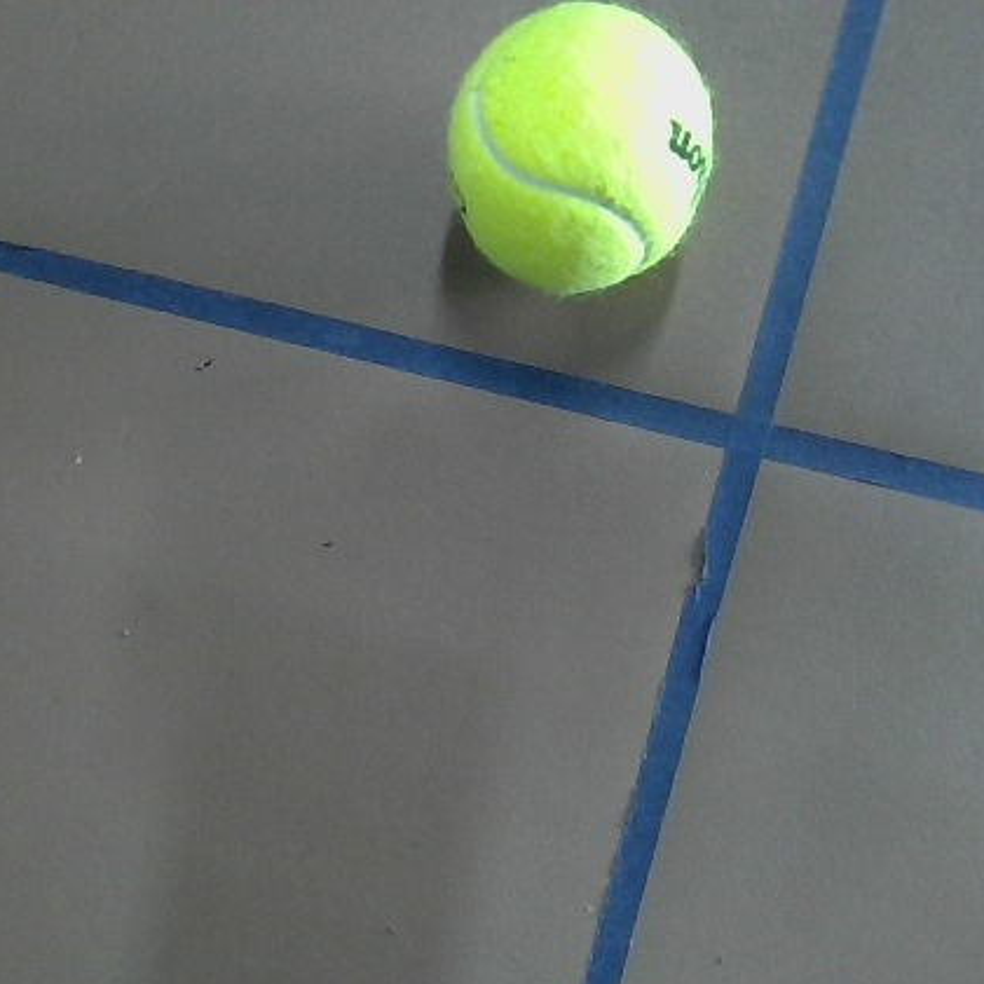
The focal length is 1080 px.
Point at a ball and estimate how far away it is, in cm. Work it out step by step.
Pixel: (577, 144)
Edges: (448, 153), (710, 141)
Size in pixels = sqrt((710 - 448)^2 + (153 - 141)^2) = 262 px
Physical size: about 6.3 cm
Depth = focal length * physical size / size in pixels = 1080 * 6.3 / 262 = 26.0 cm
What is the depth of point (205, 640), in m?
0.325
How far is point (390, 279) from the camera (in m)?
0.318
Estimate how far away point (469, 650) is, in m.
0.316
